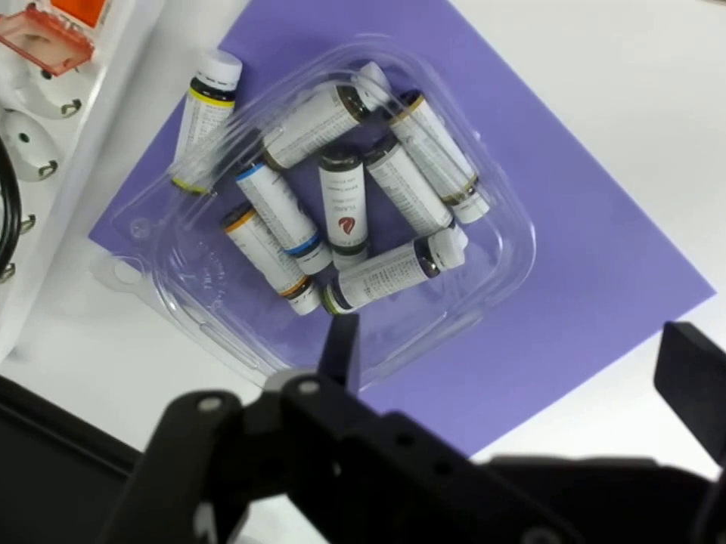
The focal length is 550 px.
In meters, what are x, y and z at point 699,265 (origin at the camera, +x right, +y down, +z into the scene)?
(0.218, -0.004, 0.343)

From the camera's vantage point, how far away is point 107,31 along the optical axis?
27.3cm

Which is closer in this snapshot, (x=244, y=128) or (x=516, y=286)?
(x=244, y=128)

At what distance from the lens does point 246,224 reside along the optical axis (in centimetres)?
34.5

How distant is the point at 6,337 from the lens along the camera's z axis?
421 mm

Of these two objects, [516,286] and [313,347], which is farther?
[313,347]

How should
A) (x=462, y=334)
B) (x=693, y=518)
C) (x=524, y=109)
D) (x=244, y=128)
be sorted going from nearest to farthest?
(x=693, y=518) → (x=524, y=109) → (x=244, y=128) → (x=462, y=334)

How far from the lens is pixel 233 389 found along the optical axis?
457mm

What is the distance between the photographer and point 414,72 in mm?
298

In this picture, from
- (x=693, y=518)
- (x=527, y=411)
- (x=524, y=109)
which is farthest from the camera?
(x=527, y=411)

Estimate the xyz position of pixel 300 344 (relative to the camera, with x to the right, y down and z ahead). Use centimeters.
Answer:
(-4.5, 5.3, 40.8)

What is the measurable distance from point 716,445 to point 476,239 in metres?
0.23

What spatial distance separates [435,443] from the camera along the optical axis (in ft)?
0.30

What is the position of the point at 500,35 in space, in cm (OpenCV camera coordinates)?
(7.2, -12.4, 28.7)

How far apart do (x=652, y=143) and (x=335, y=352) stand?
0.26m

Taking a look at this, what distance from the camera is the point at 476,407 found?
16.84 inches

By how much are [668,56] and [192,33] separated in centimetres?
25.3

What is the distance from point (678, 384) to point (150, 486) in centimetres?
12.8

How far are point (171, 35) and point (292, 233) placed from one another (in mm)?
124

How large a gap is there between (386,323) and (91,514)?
0.29m

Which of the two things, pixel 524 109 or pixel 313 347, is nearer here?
pixel 524 109

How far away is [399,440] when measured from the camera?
9.2cm

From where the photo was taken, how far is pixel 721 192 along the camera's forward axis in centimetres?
31.7
